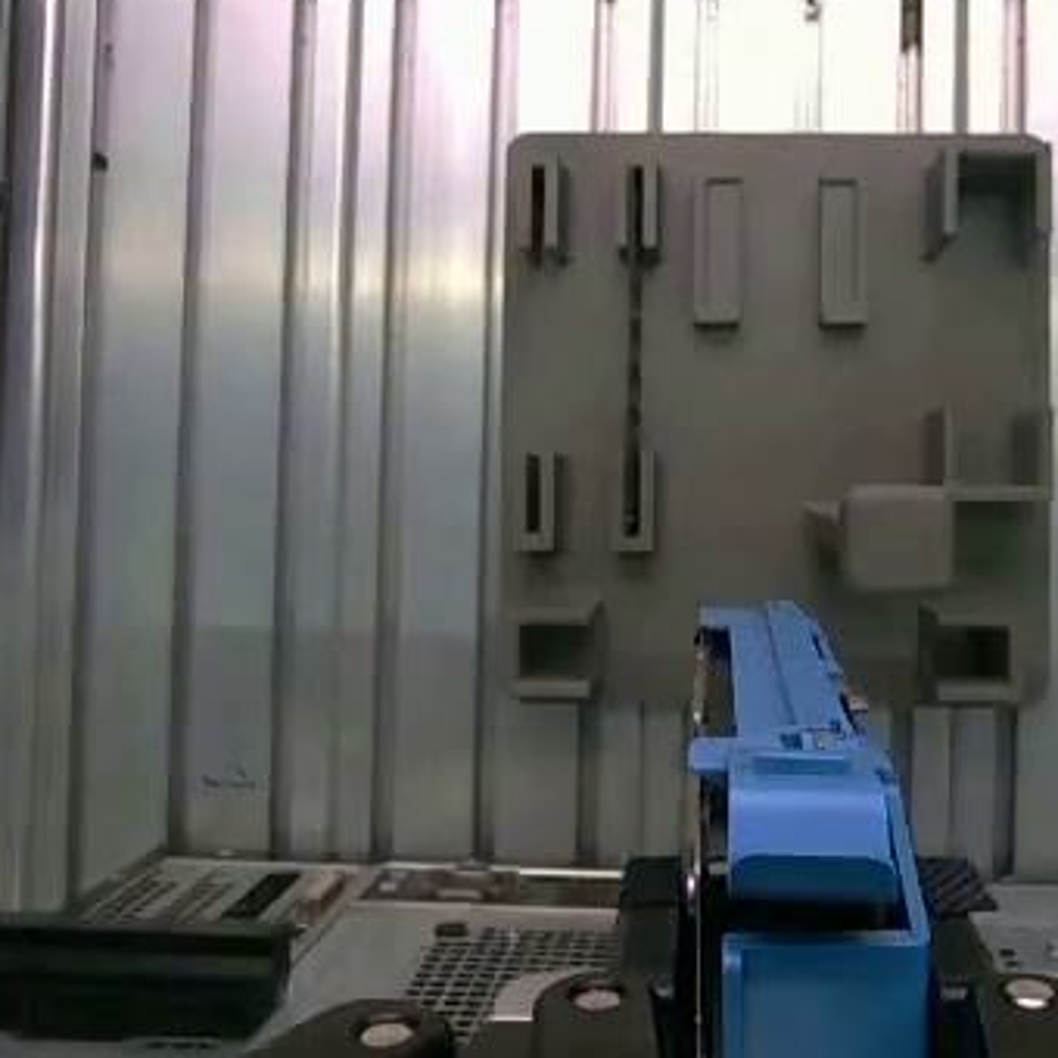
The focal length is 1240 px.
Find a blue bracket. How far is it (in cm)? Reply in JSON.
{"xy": [826, 987], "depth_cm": 12.5}
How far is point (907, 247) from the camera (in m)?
0.471
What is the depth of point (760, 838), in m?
0.130
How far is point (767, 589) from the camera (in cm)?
46.9
